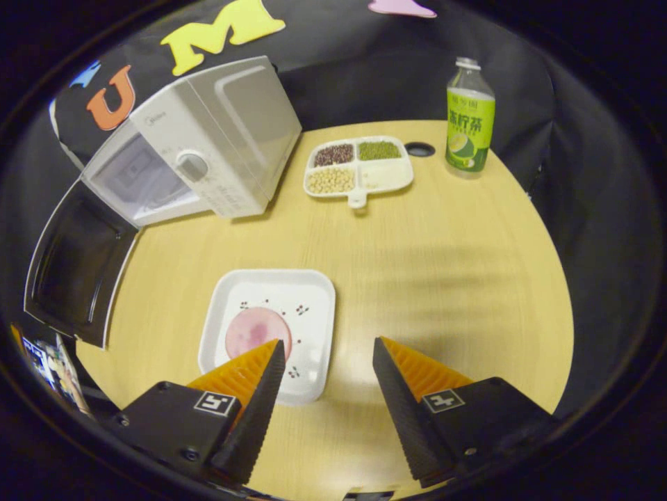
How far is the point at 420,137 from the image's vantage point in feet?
1.162

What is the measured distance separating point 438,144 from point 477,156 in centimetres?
12.4

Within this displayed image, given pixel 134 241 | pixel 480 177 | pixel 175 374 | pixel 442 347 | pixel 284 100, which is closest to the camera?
pixel 442 347

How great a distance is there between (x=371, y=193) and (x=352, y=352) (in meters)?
0.225

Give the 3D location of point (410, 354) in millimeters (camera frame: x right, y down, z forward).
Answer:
(47, 70, 114)

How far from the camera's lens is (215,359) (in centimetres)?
20.8

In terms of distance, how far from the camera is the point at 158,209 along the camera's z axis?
1.190 ft

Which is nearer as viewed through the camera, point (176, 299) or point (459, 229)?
point (459, 229)

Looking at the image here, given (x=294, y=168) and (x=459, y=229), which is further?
(x=294, y=168)

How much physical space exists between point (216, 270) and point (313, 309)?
16.7cm

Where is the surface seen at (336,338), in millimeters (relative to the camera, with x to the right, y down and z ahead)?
(4, 98, 203)

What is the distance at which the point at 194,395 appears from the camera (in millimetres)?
57

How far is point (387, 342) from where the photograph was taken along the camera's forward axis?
132mm

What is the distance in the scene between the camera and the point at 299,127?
1.422 feet

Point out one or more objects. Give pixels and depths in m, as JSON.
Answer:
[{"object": "plate", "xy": [316, 320], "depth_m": 0.215}]

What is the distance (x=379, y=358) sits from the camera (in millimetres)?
129

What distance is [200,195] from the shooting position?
0.260m

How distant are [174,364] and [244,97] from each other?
45.0cm
